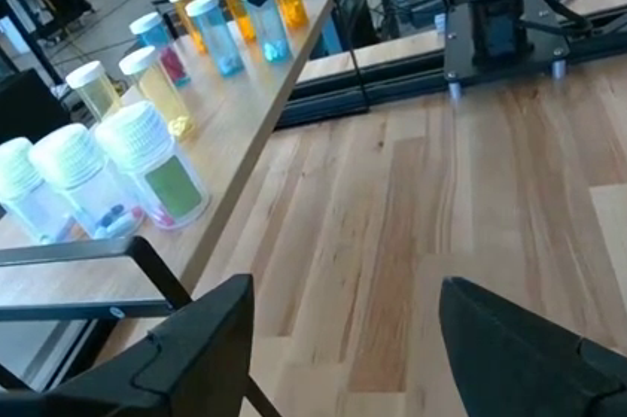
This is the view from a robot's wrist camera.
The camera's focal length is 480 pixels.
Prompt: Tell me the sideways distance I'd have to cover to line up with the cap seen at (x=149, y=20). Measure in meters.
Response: Relative to the jaws, the side-to-side position of the cap seen at (x=149, y=20) is 0.148 m left.

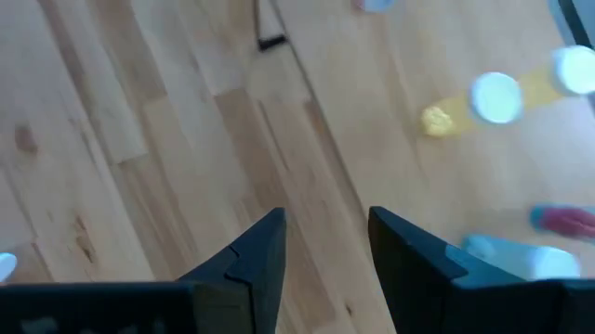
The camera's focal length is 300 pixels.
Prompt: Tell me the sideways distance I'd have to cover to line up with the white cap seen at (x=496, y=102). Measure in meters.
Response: Relative to the jaws, the side-to-side position of the white cap seen at (x=496, y=102) is 0.088 m right.

